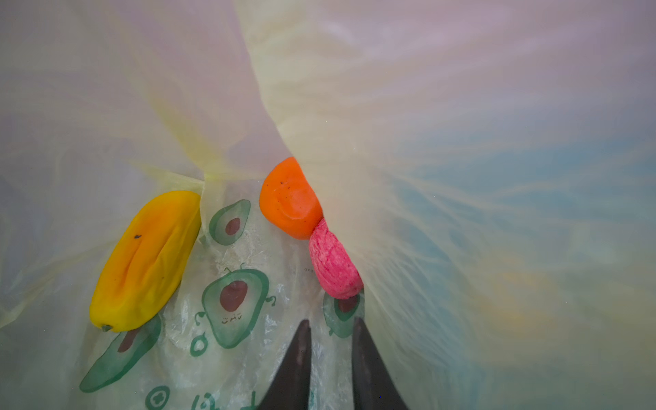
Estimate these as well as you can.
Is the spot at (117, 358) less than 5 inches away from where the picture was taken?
Nope
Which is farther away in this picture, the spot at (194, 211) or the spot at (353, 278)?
The spot at (194, 211)
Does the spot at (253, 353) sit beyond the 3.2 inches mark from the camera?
Yep
